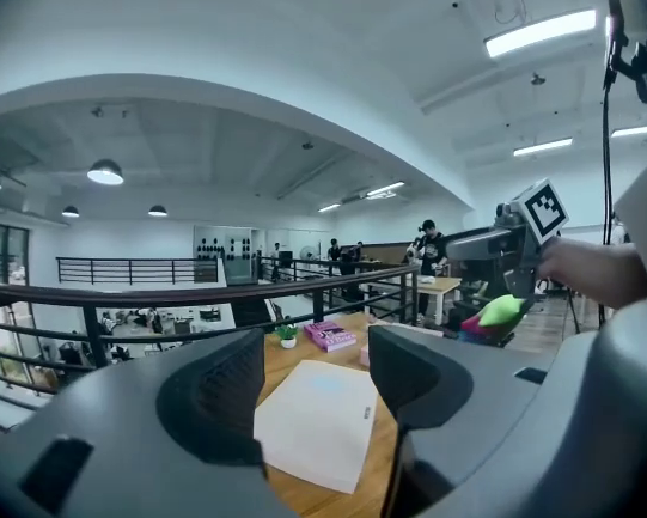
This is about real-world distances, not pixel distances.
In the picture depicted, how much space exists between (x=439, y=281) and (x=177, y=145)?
18.033ft

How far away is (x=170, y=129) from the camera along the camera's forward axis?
2.27 metres

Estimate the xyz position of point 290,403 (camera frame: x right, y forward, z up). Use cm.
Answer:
(-7.5, 37.2, -34.8)

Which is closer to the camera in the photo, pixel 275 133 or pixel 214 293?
pixel 214 293

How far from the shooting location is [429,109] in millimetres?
2097

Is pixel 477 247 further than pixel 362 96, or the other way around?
pixel 362 96

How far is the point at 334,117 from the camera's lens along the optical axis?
115.2cm

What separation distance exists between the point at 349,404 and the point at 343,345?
39.2cm

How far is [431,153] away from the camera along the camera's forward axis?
7.403 ft

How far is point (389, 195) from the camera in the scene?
4.92 m

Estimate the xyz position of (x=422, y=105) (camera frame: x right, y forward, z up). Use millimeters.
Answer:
(1619, 2091, 2382)

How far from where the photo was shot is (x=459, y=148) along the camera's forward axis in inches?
118.58

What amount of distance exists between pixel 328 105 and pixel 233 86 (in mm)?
727

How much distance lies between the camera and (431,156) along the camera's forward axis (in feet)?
7.34

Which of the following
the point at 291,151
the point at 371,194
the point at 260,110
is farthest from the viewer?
the point at 371,194

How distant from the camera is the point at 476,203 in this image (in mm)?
3762

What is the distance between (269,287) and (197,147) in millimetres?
4157

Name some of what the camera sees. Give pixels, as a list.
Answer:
- cream box [321, 422]
